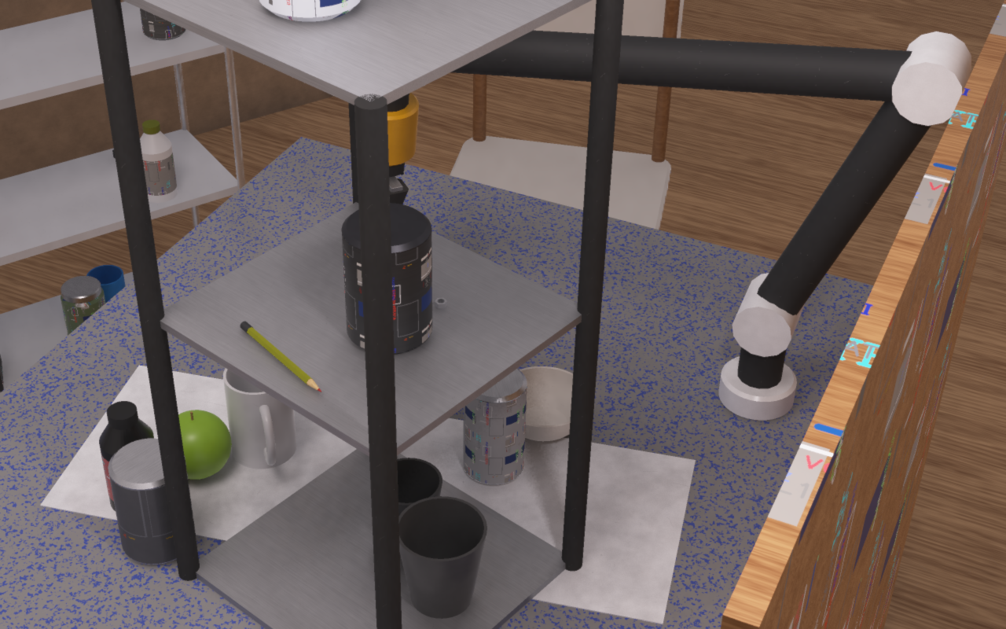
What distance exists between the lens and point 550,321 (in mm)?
1308

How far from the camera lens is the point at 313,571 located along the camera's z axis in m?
1.485

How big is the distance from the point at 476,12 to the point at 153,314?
0.410 meters

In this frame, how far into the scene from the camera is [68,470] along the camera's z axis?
5.277 feet

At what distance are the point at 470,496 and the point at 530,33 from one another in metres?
0.491

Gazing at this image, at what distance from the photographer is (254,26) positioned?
3.491 feet

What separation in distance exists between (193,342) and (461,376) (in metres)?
0.234

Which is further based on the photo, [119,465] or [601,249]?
[119,465]

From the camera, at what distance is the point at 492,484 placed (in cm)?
159.8

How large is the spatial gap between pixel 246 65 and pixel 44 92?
1649mm

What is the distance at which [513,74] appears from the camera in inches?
62.33

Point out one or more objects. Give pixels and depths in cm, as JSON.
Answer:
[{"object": "cup", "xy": [442, 539], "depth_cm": 146.5}]

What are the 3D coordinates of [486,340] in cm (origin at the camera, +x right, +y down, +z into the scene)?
(-1.4, 2.3, 128.4)

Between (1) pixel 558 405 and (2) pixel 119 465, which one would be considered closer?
(2) pixel 119 465

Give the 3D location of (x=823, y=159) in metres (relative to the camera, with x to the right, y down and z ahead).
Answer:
(0.866, -0.420, 4.037)

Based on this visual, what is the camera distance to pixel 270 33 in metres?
1.055

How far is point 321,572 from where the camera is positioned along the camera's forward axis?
1484 mm

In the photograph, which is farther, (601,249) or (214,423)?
(214,423)
